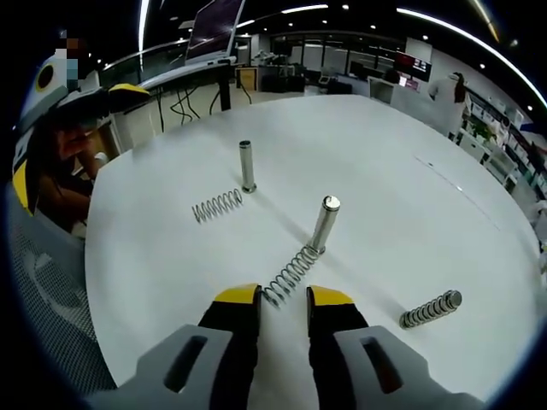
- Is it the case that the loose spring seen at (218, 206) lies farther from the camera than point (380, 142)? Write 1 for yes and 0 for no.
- 0
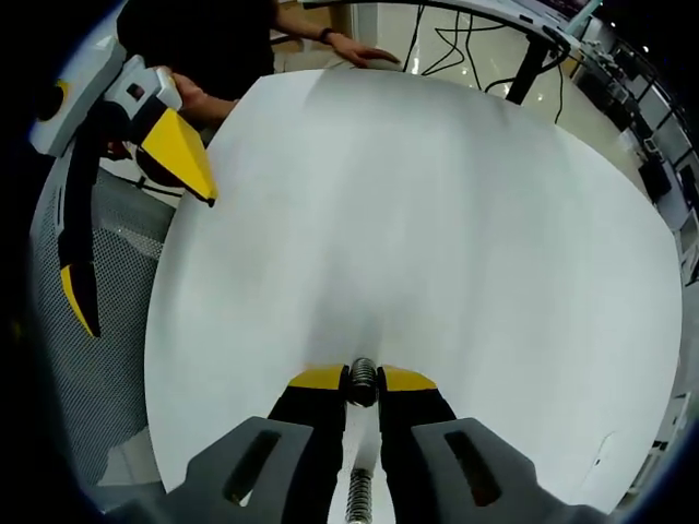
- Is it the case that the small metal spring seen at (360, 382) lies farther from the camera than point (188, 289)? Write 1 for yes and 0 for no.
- 0
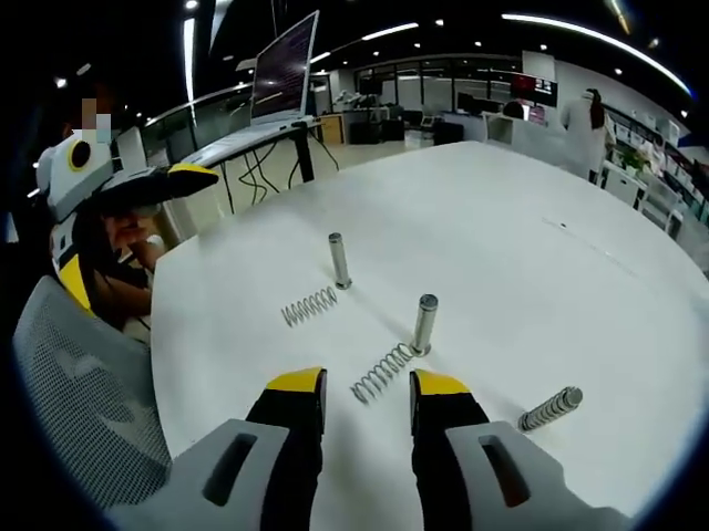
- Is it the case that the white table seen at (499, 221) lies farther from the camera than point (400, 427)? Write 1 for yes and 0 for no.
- 1
